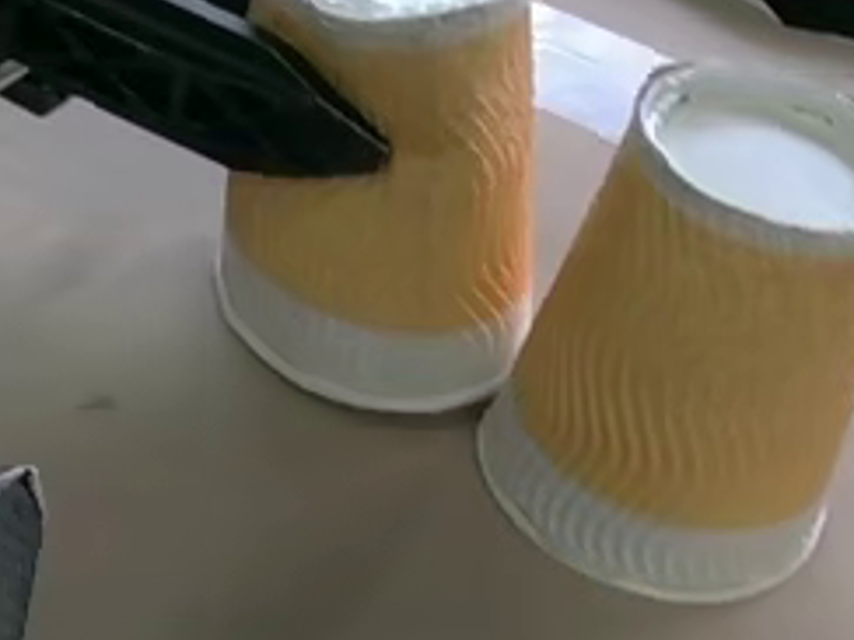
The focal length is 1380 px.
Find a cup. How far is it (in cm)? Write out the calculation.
Pixel: (659, 442)
Edge pixels: (616, 581), (785, 73)
Size in pixels = sqrt((785 - 616)**2 + (581 - 73)**2) = 535 px
Real size ~ 10.6 cm
Distance = focal length * real size / size in pixels = 1380 * 10.6 / 535 = 27.3 cm
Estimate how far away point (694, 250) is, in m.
0.253
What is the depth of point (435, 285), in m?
0.286
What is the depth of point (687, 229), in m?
0.252
